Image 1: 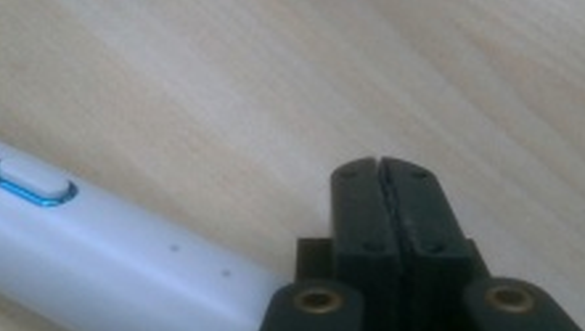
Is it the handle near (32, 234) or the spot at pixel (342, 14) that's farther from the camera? the spot at pixel (342, 14)
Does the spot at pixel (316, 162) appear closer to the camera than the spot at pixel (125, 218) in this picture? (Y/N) N
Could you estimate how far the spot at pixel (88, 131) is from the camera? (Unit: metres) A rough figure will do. ~0.13 m
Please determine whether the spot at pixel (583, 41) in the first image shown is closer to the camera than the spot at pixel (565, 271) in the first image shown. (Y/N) N
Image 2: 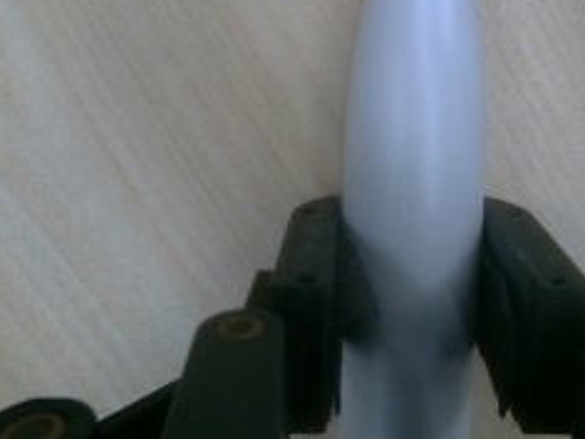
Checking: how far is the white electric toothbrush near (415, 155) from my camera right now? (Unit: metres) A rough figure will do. ~0.08 m
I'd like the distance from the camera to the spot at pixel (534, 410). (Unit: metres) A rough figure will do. ~0.07 m
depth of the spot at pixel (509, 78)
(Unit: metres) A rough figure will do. ~0.10 m
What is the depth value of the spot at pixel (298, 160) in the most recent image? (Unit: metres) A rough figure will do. ~0.11 m
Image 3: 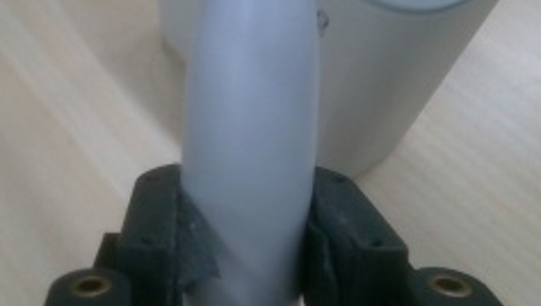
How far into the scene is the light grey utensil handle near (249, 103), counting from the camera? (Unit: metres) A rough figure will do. ~0.08 m
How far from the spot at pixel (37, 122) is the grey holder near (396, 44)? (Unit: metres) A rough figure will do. ~0.18 m
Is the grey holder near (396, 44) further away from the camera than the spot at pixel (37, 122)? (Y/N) N
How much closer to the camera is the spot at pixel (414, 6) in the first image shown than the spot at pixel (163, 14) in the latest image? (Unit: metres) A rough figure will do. 0.11 m
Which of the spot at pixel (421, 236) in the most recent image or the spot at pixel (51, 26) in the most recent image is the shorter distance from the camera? the spot at pixel (421, 236) in the most recent image
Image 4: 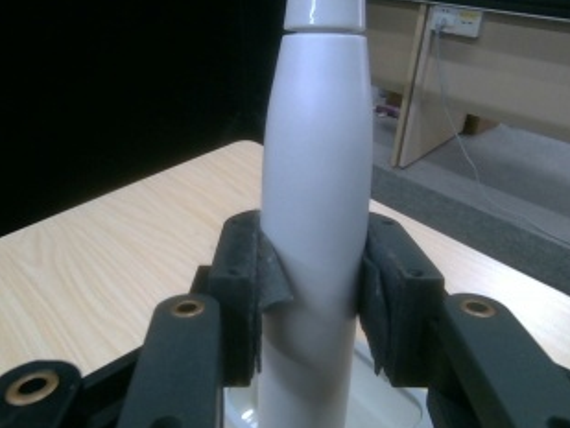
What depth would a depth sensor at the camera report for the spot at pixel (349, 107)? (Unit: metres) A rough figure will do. ~0.08 m
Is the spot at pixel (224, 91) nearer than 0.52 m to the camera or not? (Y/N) N
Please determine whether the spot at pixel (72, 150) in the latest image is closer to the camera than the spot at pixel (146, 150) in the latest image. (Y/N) Y
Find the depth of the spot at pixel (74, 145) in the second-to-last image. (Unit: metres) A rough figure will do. ~0.24 m
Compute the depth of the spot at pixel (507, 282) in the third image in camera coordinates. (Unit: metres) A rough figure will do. ~0.23 m
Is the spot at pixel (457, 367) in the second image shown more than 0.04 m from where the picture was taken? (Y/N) Y
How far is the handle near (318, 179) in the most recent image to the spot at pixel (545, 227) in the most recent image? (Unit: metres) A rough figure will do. ~1.86 m
